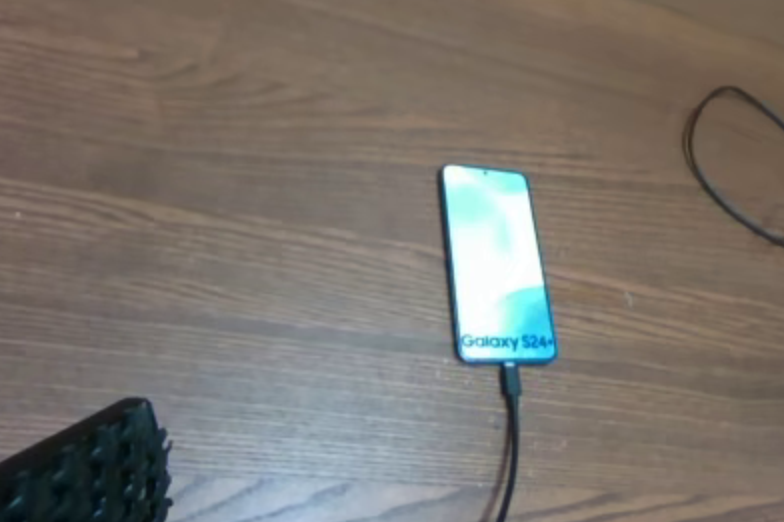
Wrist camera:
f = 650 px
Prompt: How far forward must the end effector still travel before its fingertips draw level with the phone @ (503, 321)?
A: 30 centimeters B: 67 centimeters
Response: A: 30 centimeters

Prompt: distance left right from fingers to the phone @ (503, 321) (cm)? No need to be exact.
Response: 2 centimeters right

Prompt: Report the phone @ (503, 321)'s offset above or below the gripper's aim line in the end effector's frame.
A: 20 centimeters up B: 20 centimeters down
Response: B: 20 centimeters down

